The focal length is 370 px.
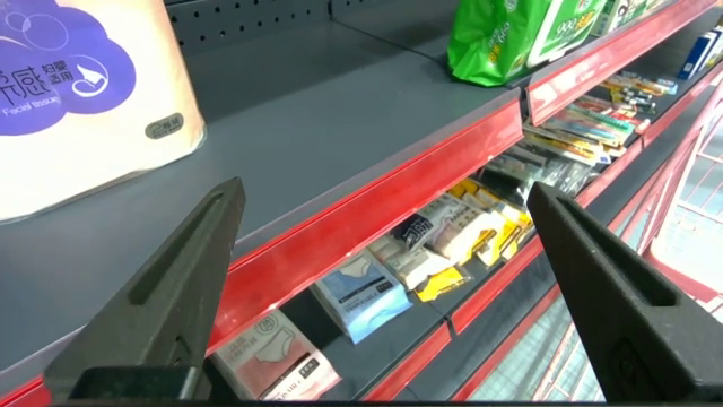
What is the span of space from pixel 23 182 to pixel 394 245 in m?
0.545

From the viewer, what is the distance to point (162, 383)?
60mm

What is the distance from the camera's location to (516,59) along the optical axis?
336 millimetres

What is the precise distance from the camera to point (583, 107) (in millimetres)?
1095

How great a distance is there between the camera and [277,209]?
0.233 metres

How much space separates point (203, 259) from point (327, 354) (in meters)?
0.528

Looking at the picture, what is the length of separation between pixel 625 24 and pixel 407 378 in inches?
22.94

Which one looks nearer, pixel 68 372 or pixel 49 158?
pixel 68 372

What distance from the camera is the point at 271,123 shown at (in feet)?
1.024

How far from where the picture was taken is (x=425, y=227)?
0.674 meters

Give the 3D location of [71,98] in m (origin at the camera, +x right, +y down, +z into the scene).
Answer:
(-0.167, -0.063, 0.211)

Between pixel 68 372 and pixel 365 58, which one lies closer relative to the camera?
pixel 68 372

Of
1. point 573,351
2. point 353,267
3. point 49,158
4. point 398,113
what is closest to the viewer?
point 49,158

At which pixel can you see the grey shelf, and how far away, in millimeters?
(339, 124), 307 millimeters

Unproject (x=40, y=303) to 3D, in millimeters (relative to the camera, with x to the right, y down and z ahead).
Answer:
(-167, 50, 190)

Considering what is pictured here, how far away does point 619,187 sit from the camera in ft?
4.112

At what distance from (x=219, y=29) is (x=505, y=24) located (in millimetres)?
321

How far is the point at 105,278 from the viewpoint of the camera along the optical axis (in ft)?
0.656
